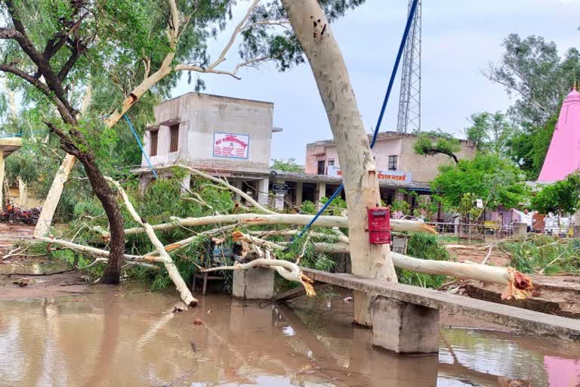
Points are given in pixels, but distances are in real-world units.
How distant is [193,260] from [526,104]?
36.7 m

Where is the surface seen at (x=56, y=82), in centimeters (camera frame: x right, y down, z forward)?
(-395, -188, 1059)

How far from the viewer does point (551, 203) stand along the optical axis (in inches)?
953

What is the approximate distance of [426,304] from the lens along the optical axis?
6355 millimetres

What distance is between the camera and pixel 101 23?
1172 cm

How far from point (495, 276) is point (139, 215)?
741cm

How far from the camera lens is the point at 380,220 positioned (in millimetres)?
7523

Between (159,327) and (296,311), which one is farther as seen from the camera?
(296,311)

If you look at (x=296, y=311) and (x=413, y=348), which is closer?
(x=413, y=348)

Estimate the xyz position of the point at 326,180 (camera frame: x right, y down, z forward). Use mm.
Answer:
(1949, -703, 33344)

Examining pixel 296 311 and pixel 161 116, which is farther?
pixel 161 116

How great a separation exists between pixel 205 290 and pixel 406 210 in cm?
885

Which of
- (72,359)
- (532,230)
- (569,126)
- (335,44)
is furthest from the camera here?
(569,126)

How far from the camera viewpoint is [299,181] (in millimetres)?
33375

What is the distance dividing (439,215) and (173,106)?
16.6 m

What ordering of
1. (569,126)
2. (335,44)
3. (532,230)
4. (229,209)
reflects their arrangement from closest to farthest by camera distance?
(335,44)
(229,209)
(532,230)
(569,126)

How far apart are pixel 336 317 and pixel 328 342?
71.3 inches

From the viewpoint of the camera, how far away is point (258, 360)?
256 inches

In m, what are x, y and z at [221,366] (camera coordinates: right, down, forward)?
(-0.67, 1.71, 6.17)

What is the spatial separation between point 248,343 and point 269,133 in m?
22.8

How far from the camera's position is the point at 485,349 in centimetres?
745

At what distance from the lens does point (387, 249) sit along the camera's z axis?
777 centimetres

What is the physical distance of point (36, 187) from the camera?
35.0m
